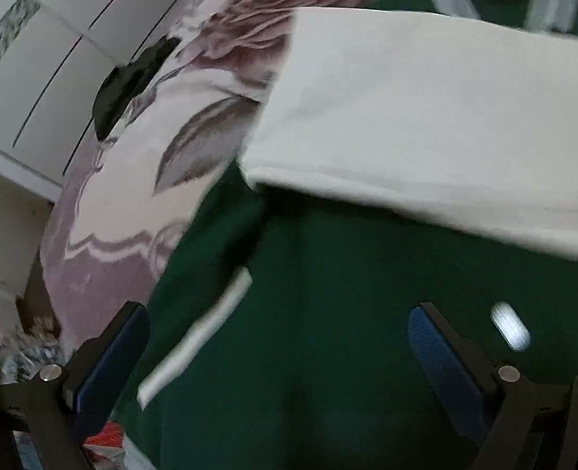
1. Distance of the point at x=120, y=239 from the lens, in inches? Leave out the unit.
16.6
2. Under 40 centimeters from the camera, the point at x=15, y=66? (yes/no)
No.
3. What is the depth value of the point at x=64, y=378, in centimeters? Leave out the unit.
6.3
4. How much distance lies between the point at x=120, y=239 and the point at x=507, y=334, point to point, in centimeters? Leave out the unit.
45.5
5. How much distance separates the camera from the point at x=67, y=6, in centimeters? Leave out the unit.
94.7
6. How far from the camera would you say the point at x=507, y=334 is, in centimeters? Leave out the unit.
14.9
